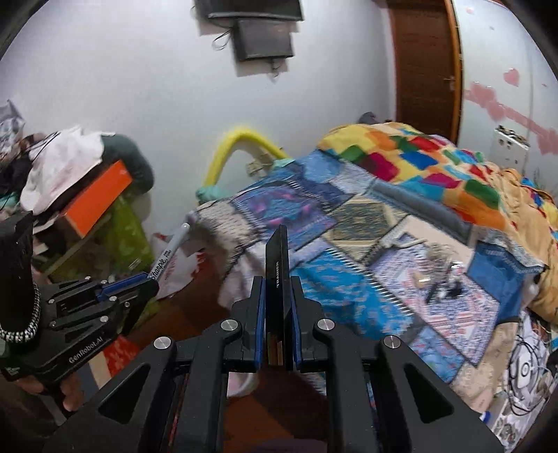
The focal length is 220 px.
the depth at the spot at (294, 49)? 112 centimetres
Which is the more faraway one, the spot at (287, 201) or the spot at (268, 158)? the spot at (268, 158)
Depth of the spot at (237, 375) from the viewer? 65 centimetres
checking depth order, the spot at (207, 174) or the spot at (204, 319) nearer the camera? the spot at (204, 319)
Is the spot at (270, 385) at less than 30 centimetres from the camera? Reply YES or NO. NO
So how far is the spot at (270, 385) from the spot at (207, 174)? 114 centimetres
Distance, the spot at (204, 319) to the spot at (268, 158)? 110 centimetres
